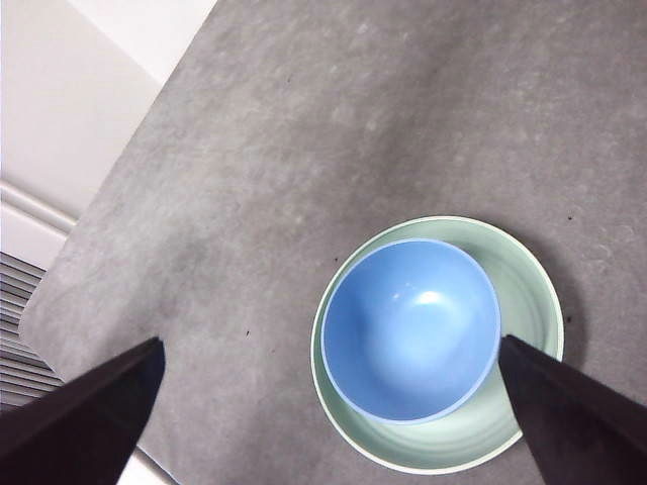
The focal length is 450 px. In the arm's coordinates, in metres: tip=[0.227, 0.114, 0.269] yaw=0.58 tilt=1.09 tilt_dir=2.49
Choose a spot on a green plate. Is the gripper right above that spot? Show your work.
Green plate: at (466, 439)
Spot straight below the gripper: (538, 478)
Error right in the picture: about -0.042 m
Error up in the picture: about 0.027 m
Picture right, in the arm's axes = (cos(yaw), sin(yaw)) = (cos(0.58), sin(0.58)) = (0.836, 0.548)
Picture up, in the arm's axes = (-sin(yaw), cos(yaw)) = (-0.548, 0.836)
Move = error right * picture right + error up * picture up = -0.042 * (0.836, 0.548) + 0.027 * (-0.548, 0.836) = (-0.050, 0.000) m
New position = tip + move = (0.227, 0.114) + (-0.050, 0.000) = (0.177, 0.114) m
Distance to move = sqrt((-0.050)^2 + 0.000^2) = 0.050 m
Lined up (within 0.02 m)? 0.050 >= 0.02, so no
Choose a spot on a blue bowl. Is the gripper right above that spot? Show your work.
Blue bowl: at (411, 325)
Spot straight below the gripper: (538, 478)
Error right in the picture: about -0.069 m
Error up in the picture: about 0.117 m
Picture right, in the arm's axes = (cos(yaw), sin(yaw)) = (cos(0.58), sin(0.58)) = (0.836, 0.548)
Picture up, in the arm's axes = (-sin(yaw), cos(yaw)) = (-0.548, 0.836)
Move = error right * picture right + error up * picture up = -0.069 * (0.836, 0.548) + 0.117 * (-0.548, 0.836) = (-0.122, 0.060) m
New position = tip + move = (0.227, 0.114) + (-0.122, 0.060) = (0.105, 0.174) m
Distance to move = sqrt((-0.122)^2 + 0.060^2) = 0.136 m
Lined up (within 0.02 m)? 0.136 >= 0.02, so no
